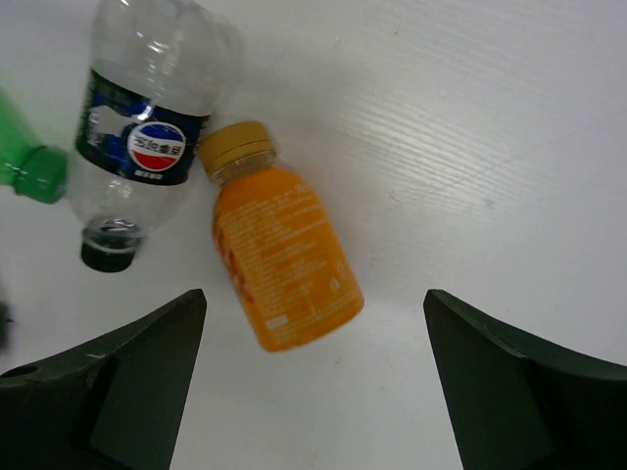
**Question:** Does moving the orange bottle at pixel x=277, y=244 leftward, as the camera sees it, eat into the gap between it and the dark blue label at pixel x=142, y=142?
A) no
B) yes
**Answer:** B

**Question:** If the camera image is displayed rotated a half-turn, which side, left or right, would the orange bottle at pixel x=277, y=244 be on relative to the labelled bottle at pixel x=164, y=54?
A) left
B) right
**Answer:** A

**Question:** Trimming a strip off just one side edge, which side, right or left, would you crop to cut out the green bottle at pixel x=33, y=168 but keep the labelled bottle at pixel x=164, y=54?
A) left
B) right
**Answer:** A

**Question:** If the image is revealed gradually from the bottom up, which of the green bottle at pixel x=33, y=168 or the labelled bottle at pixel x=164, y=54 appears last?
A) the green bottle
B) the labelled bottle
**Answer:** B

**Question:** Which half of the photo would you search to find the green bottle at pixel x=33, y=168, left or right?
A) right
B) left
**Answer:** B

